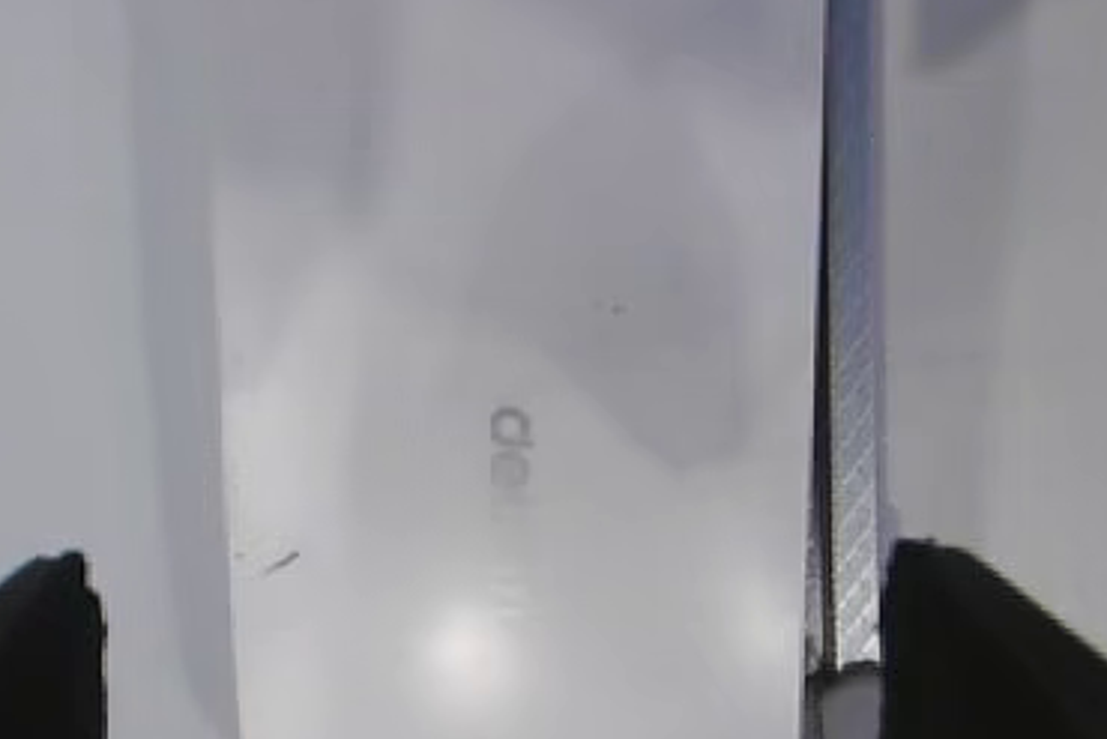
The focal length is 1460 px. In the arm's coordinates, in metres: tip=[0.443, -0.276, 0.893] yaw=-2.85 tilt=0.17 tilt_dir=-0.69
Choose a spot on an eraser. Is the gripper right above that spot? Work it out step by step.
Eraser: pixel (513, 423)
Spot straight below the gripper: (513, 450)
Gap right in the picture ≈ 0.000 m
Gap up in the picture ≈ 0.003 m
Picture right, in the arm's axes = (cos(yaw), sin(yaw)) = (cos(-2.85), sin(-2.85)) = (-0.958, -0.287)
Picture up, in the arm's axes = (-sin(yaw), cos(yaw)) = (0.287, -0.958)
Move = gap right × picture right + gap up × picture up = 0.000 × (-0.958, -0.287) + 0.003 × (0.287, -0.958) = (0.001, -0.003) m
Target = tip + move = (0.443, -0.276) + (0.001, -0.003) = (0.444, -0.279) m
Length of the move = √(0.001² + (-0.003)²) = 0.003 m
Lined up (within 0.02 m)? 0.003 < 0.02, so yes
